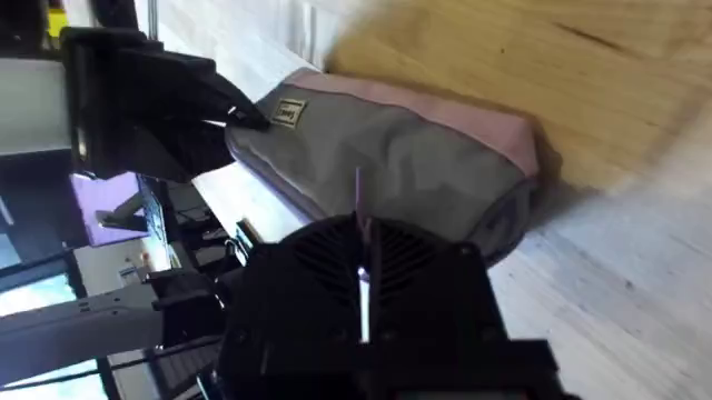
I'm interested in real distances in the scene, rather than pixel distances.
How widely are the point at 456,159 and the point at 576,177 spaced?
0.058 m

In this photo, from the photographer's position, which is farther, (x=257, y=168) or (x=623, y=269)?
(x=257, y=168)

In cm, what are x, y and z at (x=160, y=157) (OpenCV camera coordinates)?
(-14.3, -2.7, 29.0)

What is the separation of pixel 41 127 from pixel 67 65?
0.145 feet

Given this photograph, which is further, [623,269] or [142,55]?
[142,55]

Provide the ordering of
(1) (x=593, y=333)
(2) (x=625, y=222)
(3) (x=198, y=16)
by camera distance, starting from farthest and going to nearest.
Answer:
(3) (x=198, y=16)
(1) (x=593, y=333)
(2) (x=625, y=222)

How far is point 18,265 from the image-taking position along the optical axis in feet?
7.084

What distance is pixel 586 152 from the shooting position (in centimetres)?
19.3

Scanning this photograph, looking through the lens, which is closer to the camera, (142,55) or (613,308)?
(613,308)

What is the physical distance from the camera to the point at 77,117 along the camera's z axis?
27.3 cm

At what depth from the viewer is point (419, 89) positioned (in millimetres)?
264

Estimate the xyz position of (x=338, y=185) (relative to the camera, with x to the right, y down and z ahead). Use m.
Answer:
(-0.012, -0.005, 0.219)

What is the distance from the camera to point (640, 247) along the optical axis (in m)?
0.185

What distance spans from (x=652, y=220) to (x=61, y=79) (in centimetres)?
35.1

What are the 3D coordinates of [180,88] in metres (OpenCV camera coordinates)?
(-0.121, -0.072, 0.274)

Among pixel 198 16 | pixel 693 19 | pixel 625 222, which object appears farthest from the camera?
pixel 198 16

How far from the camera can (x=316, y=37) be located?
33.8 cm

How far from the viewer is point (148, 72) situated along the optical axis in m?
0.270

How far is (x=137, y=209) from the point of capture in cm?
100.5

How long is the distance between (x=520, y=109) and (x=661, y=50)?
6.5 cm

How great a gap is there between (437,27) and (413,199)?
11.0 centimetres

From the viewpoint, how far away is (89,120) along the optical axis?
273 millimetres

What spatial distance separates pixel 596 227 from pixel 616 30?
0.090 m
